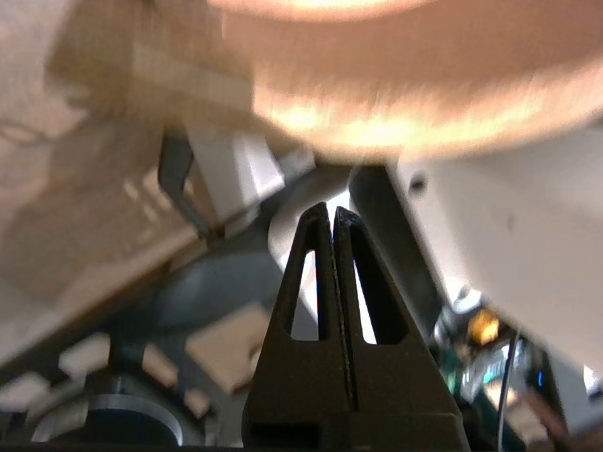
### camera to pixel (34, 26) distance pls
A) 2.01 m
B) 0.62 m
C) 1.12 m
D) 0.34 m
B)

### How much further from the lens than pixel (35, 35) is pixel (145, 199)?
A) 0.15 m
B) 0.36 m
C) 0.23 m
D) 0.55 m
C)

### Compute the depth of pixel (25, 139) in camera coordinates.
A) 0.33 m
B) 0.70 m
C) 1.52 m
B)

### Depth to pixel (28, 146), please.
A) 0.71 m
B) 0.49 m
A)

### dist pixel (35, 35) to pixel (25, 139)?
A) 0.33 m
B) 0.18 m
B)

